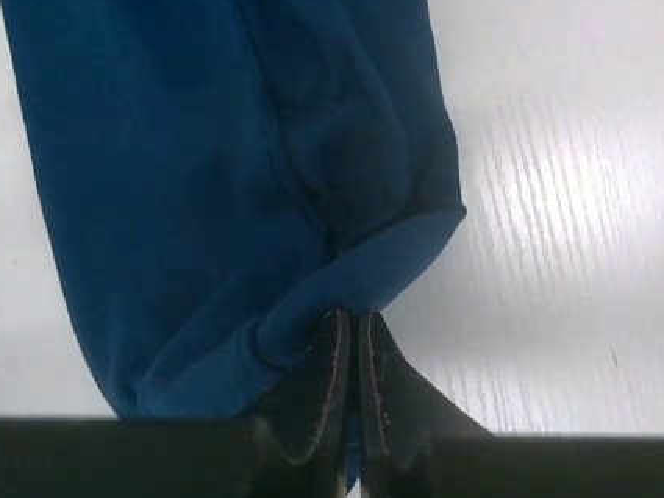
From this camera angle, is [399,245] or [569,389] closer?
[399,245]

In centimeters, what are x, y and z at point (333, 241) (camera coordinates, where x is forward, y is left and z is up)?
(24.0, -0.1, 0.3)

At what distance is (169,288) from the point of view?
0.259 m

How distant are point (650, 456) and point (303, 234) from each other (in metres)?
0.213

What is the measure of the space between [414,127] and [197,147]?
0.090m

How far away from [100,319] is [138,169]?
0.068m

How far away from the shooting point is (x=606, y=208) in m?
0.238

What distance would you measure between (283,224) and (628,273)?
0.141 metres

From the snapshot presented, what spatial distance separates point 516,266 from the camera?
244 millimetres

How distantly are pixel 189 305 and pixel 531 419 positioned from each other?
0.152 meters

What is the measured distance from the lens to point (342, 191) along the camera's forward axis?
23.7 cm

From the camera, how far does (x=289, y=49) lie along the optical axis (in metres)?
0.239

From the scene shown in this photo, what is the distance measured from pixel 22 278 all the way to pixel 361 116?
18.8 centimetres

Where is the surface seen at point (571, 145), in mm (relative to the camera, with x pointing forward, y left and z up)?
(238, -96, 41)

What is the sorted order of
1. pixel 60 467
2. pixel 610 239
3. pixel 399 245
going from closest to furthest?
pixel 60 467 → pixel 399 245 → pixel 610 239

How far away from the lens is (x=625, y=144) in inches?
9.25

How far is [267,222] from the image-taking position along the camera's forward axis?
0.246m

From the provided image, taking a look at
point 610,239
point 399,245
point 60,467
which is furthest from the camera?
point 610,239

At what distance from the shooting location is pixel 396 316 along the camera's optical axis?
0.254 metres

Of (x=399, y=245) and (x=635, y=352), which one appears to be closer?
(x=399, y=245)

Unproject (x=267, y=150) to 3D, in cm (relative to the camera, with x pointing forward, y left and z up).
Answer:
(24.3, 2.5, 3.9)

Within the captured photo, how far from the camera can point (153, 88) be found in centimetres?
25.6
